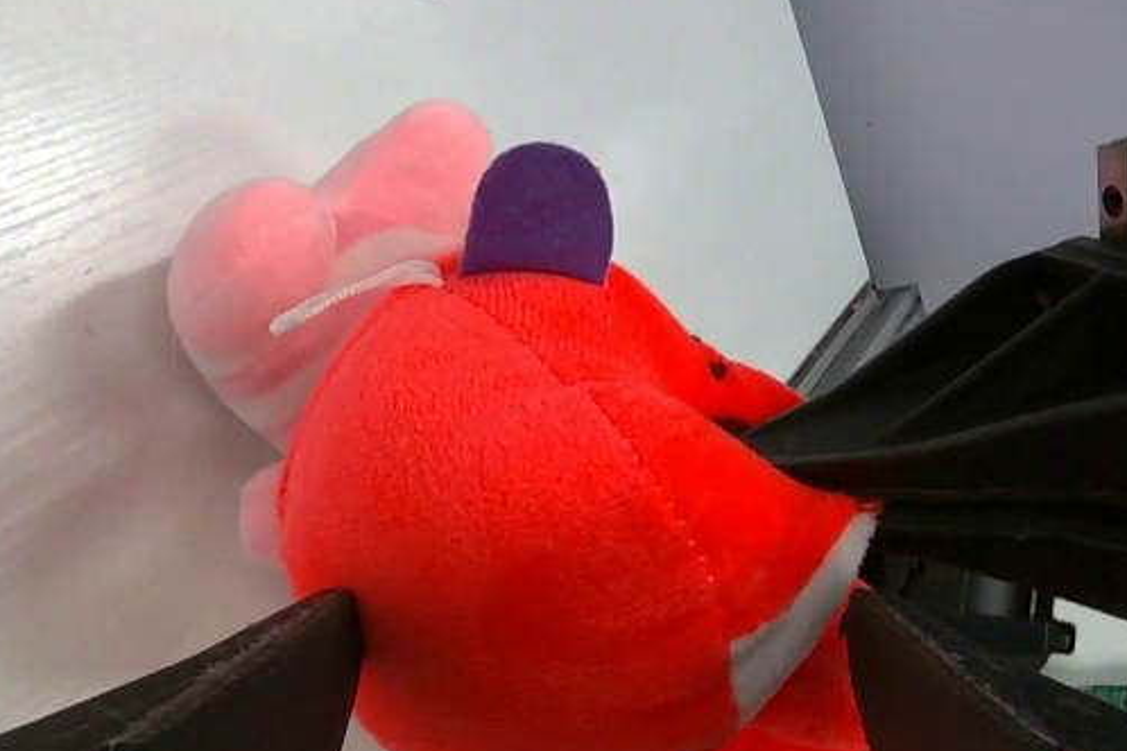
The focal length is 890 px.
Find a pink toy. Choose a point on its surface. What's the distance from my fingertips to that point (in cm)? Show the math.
Where the fingertips would meet: pixel (602, 604), depth: about 14.9 cm
Pink toy: pixel (277, 252), depth: about 20.4 cm
Ahead = object depth - fingertip depth = 20.4 - 14.9 = 5.5 cm
Right of the fingertips: about -7.8 cm
Down from the fingertips: about -7.6 cm
Total distance = sqrt(ahead^2 + right^2 + down^2) = sqrt(5.5^2 + (-7.8)^2 + (-7.6)^2) = 12.2 cm
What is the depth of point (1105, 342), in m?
0.153
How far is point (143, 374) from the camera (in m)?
0.235
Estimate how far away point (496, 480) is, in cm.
12.8
